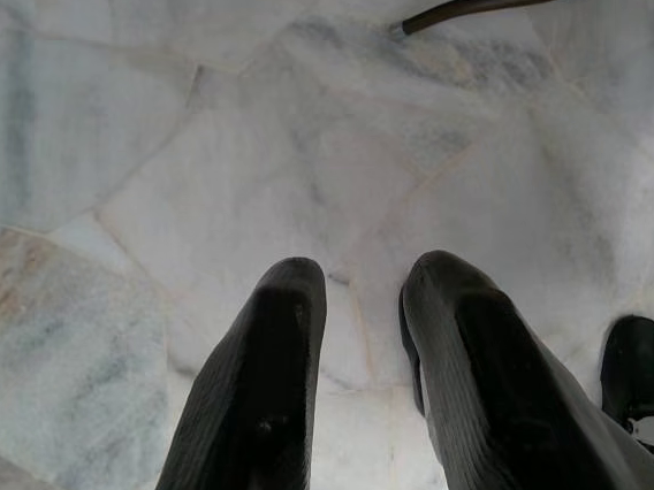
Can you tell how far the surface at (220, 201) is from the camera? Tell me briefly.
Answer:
Close to 70.2 cm.
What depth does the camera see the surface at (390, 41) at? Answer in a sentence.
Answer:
I'd estimate 69.9 cm.
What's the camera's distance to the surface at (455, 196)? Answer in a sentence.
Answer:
It's 66.9 cm away.
